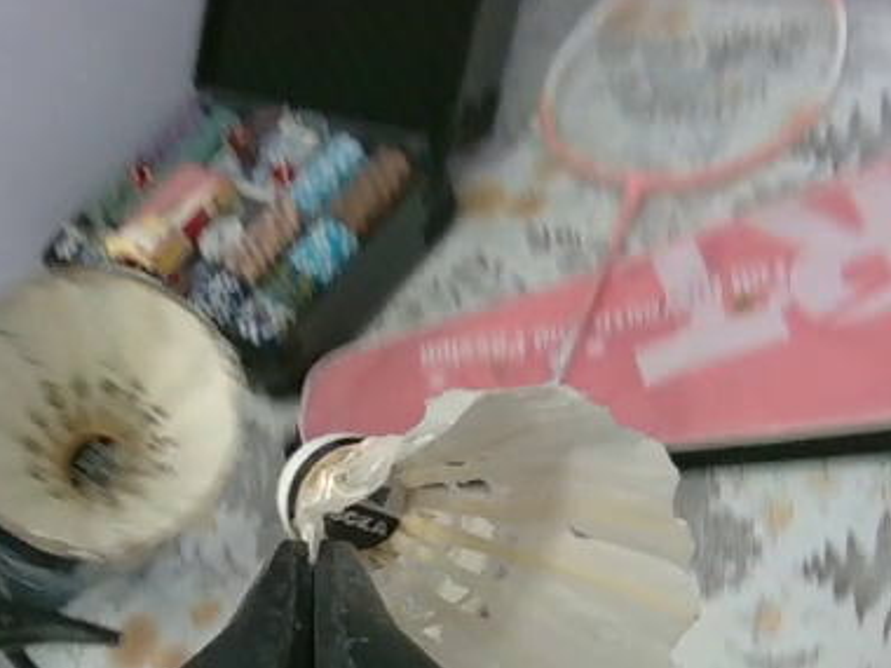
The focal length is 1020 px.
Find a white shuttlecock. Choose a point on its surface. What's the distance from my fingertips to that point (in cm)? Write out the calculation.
Where the fingertips would meet: pixel (316, 560), depth: about 14.9 cm
White shuttlecock: pixel (87, 401), depth: about 24.2 cm
Forward = object depth - fingertip depth = 24.2 - 14.9 = 9.3 cm
Right of the fingertips: about -5.5 cm
Down from the fingertips: about -2.6 cm
Distance = sqrt(forward^2 + right^2 + down^2) = sqrt(9.3^2 + (-5.5)^2 + (-2.6)^2) = 11.1 cm
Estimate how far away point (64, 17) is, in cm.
85.0
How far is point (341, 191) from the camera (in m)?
0.728
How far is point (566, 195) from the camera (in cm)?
71.8
